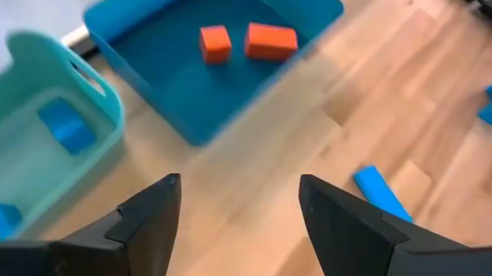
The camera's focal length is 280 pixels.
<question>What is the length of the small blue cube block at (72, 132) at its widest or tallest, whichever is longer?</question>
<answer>It's about 6.2 centimeters long.</answer>
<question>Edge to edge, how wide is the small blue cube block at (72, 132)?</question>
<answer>I'd put it at 3.1 centimeters.</answer>
